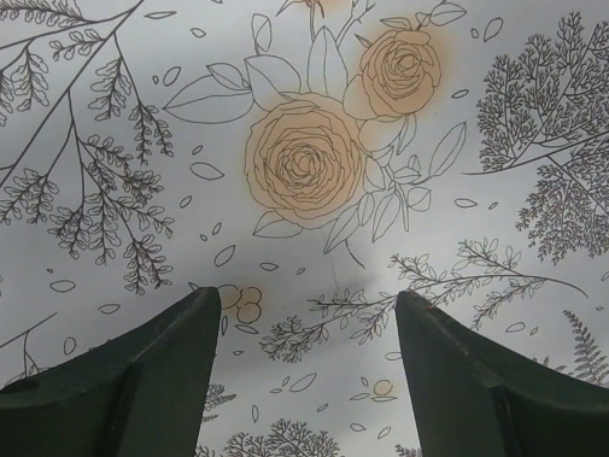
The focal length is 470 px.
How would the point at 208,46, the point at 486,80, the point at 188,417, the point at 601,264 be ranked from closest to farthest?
the point at 188,417
the point at 208,46
the point at 486,80
the point at 601,264

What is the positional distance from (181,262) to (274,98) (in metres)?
0.059

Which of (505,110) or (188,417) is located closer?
(188,417)

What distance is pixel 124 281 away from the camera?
14.9 centimetres

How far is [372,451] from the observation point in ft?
0.618

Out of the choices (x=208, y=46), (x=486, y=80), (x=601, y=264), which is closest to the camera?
(x=208, y=46)

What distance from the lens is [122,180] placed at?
0.463 feet

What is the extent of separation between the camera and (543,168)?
170 mm

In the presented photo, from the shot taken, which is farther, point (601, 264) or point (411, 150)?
point (601, 264)

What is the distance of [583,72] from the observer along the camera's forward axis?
0.163 metres

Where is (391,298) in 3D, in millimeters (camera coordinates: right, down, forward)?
(32, 25, 171)

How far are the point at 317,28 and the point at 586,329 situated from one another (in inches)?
6.41

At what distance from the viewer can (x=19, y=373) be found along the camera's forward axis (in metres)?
0.150

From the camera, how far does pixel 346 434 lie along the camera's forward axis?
0.183 m

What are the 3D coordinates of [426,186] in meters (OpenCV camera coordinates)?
(0.042, -0.014, 0.162)

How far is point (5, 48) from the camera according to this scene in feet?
0.414

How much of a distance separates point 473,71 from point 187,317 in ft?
0.386

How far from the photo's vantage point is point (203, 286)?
0.155m

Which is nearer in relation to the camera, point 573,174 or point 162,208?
point 162,208

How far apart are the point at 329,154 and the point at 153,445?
0.097m

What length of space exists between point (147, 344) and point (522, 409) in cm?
7.1

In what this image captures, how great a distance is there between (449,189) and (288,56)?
7.0 centimetres

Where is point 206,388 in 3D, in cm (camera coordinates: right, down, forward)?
(-2.8, 4.6, 13.4)
